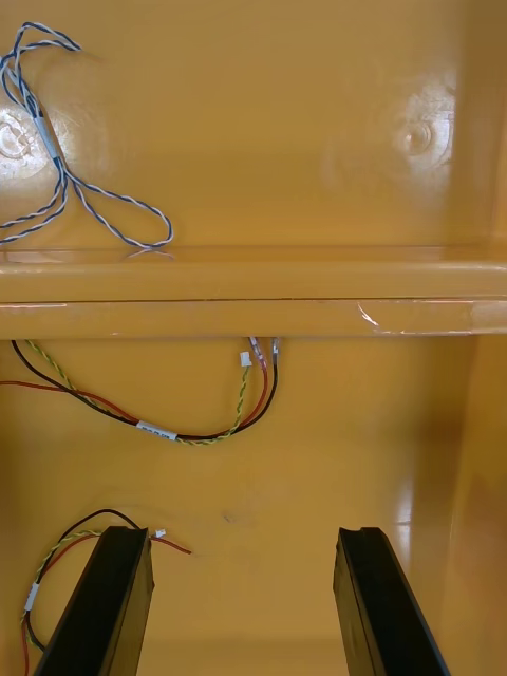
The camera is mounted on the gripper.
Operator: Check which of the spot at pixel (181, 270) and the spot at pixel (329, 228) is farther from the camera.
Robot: the spot at pixel (329, 228)
